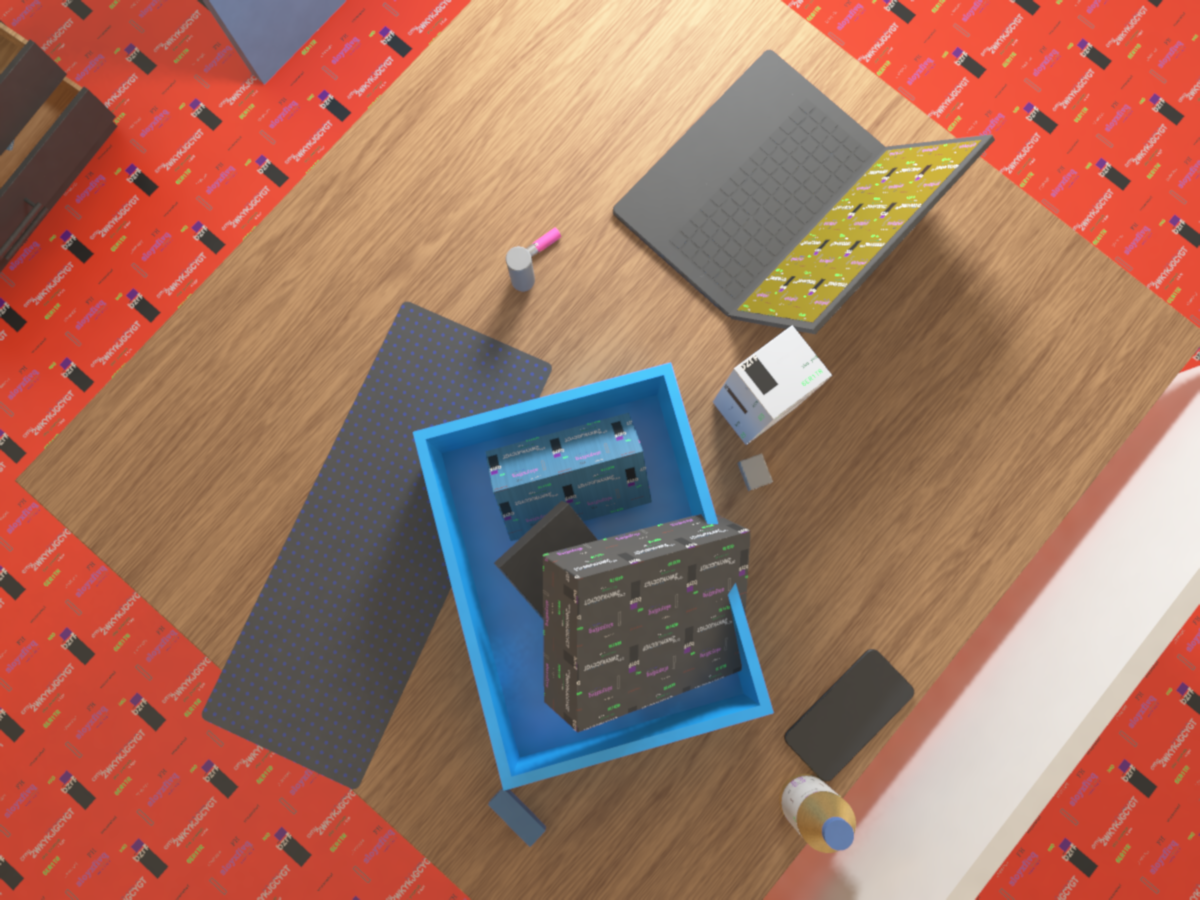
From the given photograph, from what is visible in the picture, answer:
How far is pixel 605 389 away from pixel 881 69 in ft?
4.792

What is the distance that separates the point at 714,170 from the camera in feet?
4.092

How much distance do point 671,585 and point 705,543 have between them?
0.188 ft

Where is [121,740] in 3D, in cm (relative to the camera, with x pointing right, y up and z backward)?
(-96.0, -58.3, -195.4)

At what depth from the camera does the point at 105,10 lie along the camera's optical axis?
2.173 meters

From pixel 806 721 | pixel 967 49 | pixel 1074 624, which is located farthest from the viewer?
pixel 967 49

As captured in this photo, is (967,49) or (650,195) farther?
(967,49)

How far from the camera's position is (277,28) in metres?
2.052

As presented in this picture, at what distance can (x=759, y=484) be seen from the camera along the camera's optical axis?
3.889 ft

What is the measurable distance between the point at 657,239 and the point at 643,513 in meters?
0.347

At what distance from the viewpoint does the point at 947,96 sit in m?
2.158

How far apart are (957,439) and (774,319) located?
0.292 metres

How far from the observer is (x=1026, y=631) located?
3.833ft

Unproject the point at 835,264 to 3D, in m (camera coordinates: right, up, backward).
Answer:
(0.270, 0.213, -1.119)

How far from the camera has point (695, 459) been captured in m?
1.086

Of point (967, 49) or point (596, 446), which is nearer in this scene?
point (596, 446)

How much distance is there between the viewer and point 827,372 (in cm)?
103.3
